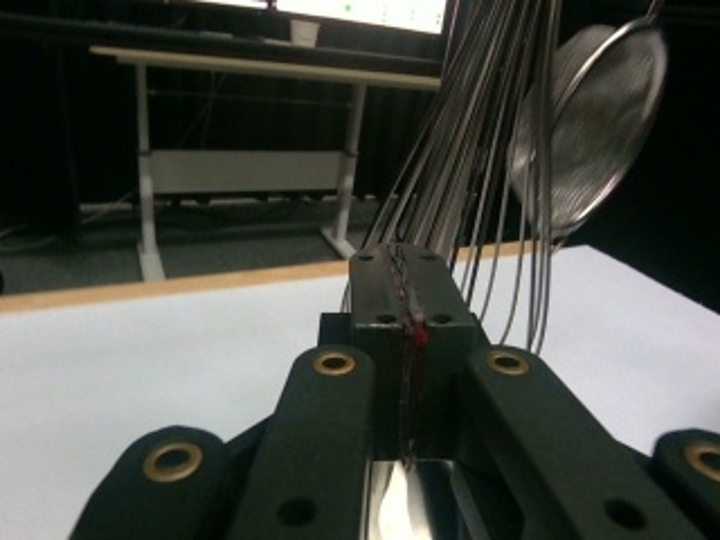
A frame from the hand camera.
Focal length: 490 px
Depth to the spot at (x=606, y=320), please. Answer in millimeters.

524 mm.

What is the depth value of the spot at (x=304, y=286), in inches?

19.2 in.

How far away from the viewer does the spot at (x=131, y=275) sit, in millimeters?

1620 mm.

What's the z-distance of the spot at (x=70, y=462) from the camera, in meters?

0.271 m.

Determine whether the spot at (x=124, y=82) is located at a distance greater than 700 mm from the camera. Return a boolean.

True

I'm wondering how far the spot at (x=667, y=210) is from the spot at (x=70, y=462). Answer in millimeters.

1404 mm.

